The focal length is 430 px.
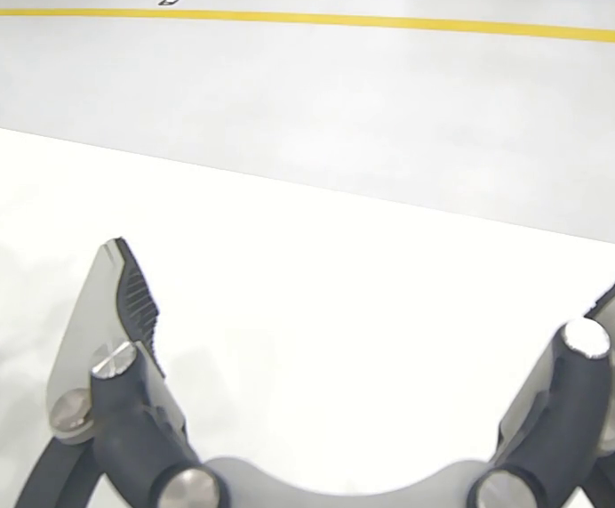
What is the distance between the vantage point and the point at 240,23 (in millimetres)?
1922

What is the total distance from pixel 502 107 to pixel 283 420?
1.30 meters

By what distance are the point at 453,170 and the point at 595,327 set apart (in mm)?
1217

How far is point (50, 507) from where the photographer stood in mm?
80

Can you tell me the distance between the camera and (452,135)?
127.7 cm

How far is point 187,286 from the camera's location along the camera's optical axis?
18.41 inches

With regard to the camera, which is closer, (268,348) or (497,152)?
(268,348)

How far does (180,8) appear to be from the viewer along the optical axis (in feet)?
6.92

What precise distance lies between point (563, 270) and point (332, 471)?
26.5cm

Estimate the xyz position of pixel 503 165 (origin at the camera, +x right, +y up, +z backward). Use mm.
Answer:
(567, 259, -1172)

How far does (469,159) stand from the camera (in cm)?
121.1

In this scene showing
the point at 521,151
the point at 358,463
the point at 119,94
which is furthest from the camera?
the point at 119,94

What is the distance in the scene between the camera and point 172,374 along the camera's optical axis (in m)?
0.42

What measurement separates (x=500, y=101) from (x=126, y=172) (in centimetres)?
121.1

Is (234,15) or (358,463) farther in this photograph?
(234,15)

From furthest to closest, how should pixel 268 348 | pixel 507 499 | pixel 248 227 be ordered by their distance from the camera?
pixel 248 227 → pixel 268 348 → pixel 507 499

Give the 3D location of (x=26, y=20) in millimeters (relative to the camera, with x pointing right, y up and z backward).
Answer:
(-1582, 1294, -2384)

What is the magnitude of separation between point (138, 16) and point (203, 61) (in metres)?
0.69

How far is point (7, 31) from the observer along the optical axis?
7.705 ft

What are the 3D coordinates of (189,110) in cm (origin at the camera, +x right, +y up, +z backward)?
(-44.9, 53.5, -160.7)

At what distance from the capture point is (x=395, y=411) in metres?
0.35

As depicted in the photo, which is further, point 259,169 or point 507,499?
point 259,169

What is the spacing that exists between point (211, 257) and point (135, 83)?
161.0cm
